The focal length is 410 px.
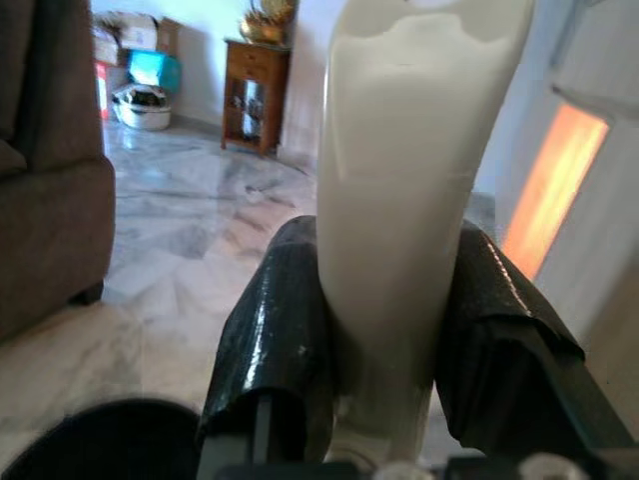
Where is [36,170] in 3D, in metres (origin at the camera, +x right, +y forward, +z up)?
(-0.620, 0.881, 0.140)

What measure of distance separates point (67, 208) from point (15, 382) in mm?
422

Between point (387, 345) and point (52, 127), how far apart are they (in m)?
1.052

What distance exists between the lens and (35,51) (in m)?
0.843

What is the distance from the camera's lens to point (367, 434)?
7.1cm

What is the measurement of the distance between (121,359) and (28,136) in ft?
1.904

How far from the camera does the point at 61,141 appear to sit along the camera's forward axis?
91.0cm

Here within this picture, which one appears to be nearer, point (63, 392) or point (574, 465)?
point (574, 465)

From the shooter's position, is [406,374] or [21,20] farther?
[21,20]

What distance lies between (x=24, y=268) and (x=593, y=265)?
47.69 inches

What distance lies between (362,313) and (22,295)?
111.1 centimetres

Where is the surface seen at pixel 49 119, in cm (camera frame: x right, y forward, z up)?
(-59.2, 88.1, 25.1)

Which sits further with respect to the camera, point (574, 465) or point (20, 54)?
point (20, 54)

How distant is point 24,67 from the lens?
839mm

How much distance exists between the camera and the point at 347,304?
62mm

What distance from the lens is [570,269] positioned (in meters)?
0.899

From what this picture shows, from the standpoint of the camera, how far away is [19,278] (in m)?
0.901

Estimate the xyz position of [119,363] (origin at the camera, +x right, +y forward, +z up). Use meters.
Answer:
(-0.521, 1.045, -0.332)

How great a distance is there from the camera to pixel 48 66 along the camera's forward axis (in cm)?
85.9

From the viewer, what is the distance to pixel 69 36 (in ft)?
2.853
